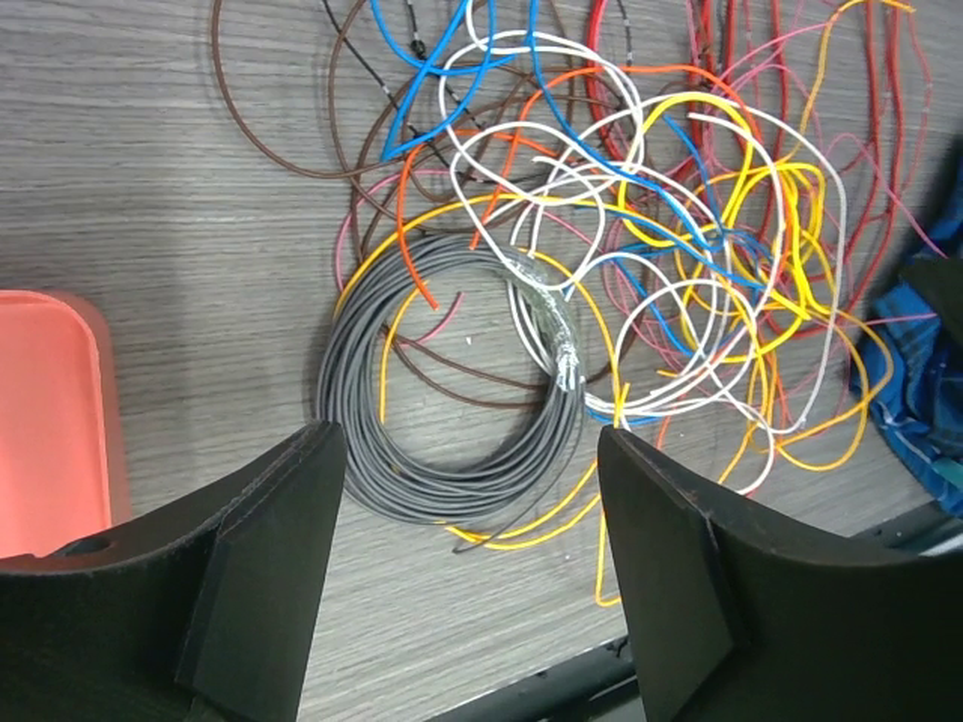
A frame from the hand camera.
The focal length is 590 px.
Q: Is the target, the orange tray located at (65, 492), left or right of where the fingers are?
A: left
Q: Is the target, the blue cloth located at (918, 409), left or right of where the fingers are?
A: right
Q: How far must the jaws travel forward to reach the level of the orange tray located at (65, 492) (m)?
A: 0.008
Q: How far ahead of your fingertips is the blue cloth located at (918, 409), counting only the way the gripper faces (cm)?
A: 15.6
